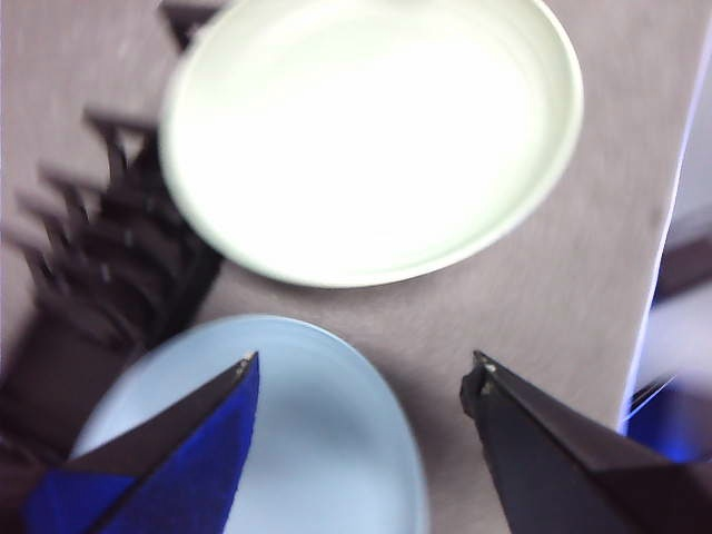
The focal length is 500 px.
<question>what correction lines the end effector up with the blue plate at 289,444? horizontal and vertical
Answer in mm.</question>
<answer>left by 44 millimetres, down by 127 millimetres</answer>
<question>what correction lines the end effector up with the green plate at 368,134? horizontal and vertical
Answer in mm.</question>
<answer>right by 2 millimetres, up by 39 millimetres</answer>
<question>how far forward must the claw go to be level with the blue plate at 289,444
Answer in mm.</question>
<answer>roughly 134 millimetres</answer>
